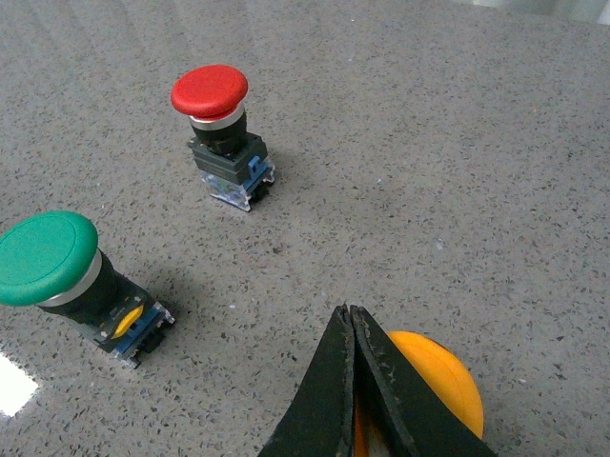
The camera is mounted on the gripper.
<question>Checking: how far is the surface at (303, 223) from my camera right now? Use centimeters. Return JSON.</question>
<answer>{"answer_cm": 23.6}</answer>
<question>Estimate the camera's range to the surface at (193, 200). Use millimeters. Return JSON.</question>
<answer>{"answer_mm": 255}</answer>
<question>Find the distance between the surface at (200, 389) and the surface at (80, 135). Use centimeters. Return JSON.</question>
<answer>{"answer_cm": 24.2}</answer>
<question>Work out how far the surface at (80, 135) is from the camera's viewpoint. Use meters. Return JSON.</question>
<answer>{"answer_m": 0.309}</answer>
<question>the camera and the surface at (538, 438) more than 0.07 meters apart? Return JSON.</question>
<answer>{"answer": true}</answer>
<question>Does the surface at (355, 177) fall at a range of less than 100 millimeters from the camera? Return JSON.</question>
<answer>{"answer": false}</answer>
